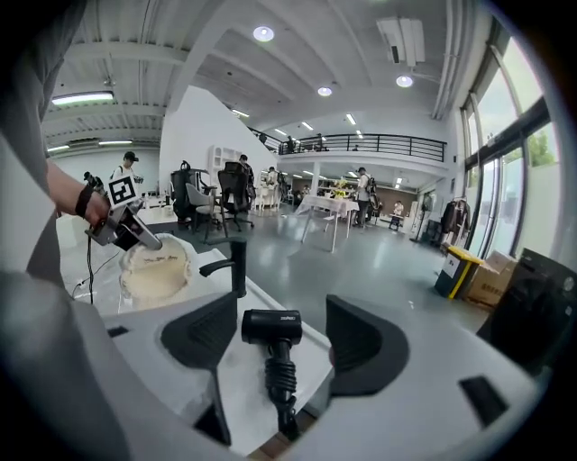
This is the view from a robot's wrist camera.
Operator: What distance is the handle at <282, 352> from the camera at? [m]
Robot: 0.19 m
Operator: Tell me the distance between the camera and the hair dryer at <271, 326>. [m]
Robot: 0.22 m
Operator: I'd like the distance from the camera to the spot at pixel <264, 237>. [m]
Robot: 2.16 m
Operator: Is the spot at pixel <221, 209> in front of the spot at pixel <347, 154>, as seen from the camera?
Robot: yes
